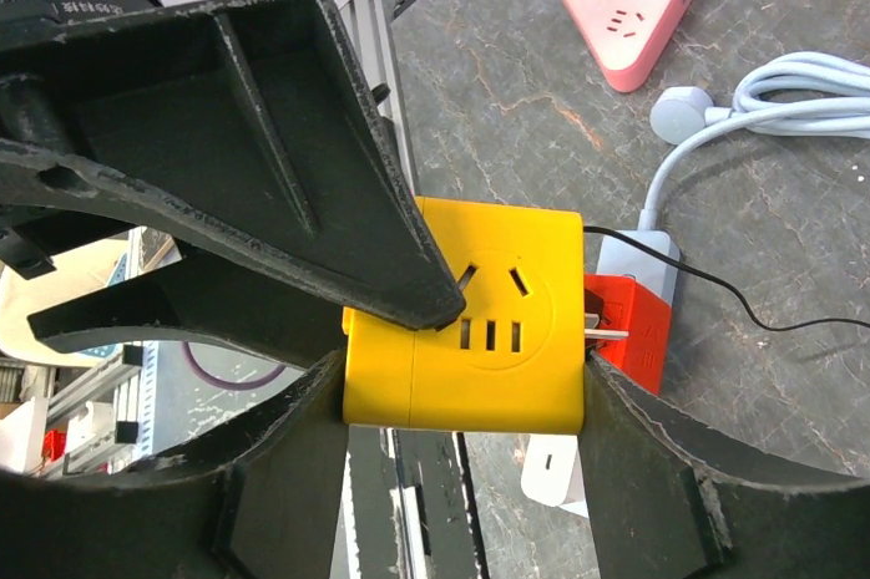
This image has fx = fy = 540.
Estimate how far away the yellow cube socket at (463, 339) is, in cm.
13.3
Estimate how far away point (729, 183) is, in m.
0.332
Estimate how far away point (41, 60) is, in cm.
9.9
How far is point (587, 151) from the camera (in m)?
0.399
